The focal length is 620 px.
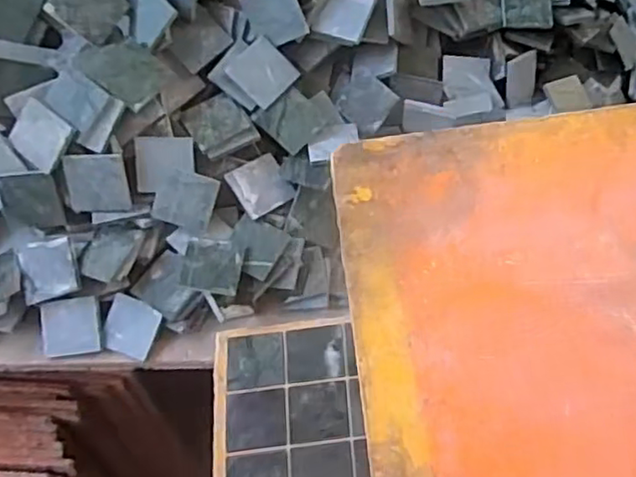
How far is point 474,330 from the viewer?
1.158ft

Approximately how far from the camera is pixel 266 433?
531 millimetres

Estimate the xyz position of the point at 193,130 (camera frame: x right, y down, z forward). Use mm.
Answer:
(-108, -98, 605)

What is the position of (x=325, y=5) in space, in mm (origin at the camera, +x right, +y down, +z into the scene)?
(13, -220, 606)

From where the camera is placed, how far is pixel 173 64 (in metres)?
0.626

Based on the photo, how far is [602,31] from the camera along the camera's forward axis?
0.649 metres

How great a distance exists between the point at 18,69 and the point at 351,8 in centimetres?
30.2

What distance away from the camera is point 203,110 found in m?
0.620

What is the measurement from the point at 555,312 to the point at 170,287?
1.210 feet

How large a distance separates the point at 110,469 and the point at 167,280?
0.317 m

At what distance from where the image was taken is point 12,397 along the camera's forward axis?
0.750m

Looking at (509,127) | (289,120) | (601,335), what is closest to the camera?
(601,335)

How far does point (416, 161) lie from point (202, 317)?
28.1 centimetres

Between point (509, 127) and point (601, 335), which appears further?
point (509, 127)

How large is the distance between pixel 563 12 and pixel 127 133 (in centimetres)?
44.2

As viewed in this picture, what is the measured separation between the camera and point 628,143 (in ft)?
1.271

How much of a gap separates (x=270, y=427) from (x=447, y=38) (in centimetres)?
41.9

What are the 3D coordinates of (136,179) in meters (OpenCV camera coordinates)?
(-0.158, -0.052, 0.604)

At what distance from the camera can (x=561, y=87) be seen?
24.54 inches

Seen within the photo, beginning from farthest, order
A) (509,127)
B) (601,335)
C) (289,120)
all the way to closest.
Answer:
1. (289,120)
2. (509,127)
3. (601,335)

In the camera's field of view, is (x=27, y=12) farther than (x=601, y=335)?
Yes

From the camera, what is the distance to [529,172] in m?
0.394
